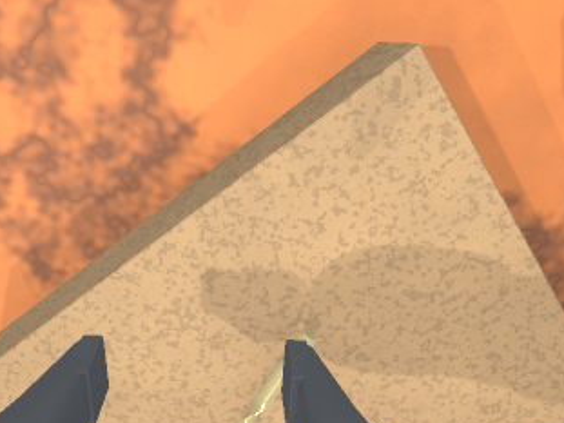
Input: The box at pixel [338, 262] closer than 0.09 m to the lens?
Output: no
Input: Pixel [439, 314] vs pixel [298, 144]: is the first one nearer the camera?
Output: no
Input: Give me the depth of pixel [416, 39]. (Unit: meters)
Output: 0.216 m, roughly.
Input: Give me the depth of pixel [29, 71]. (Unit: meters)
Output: Around 0.195 m.
